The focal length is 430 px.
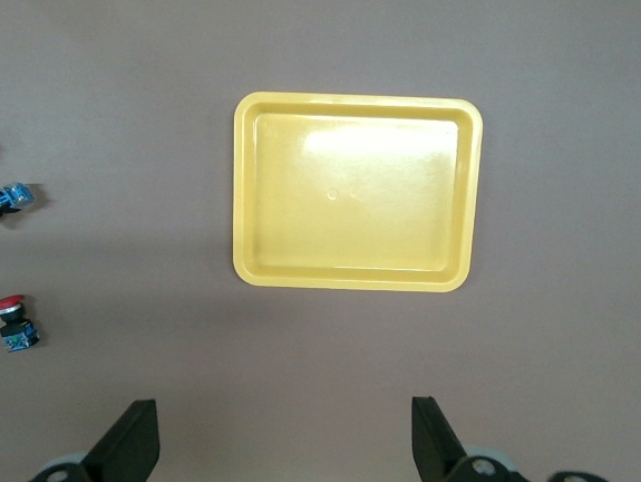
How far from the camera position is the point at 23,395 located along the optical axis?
0.664 metres

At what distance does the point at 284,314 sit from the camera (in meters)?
0.644

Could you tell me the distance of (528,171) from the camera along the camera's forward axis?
2.013 ft

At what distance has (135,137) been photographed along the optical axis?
0.609 meters

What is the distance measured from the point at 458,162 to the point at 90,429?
2.289 feet

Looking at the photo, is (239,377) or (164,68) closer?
(164,68)

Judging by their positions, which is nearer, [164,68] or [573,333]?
[164,68]

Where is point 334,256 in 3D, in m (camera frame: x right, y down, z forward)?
(0.021, 0.022, 0.633)

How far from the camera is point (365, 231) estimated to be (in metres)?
0.628

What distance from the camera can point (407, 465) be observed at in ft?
2.228

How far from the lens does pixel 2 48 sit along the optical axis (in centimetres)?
59.2

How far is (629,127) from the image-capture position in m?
0.604

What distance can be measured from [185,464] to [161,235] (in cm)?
37.1

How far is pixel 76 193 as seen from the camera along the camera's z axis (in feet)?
2.033

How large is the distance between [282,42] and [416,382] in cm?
53.0

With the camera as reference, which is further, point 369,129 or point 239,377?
point 239,377

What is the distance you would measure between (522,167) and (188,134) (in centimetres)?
47.3

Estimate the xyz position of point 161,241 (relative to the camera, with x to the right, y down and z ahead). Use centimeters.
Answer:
(-23.4, 0.1, 62.9)

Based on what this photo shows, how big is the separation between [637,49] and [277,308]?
0.612m

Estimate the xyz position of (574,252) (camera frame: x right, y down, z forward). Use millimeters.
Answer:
(370, 17, 630)

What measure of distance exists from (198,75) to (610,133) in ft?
1.896
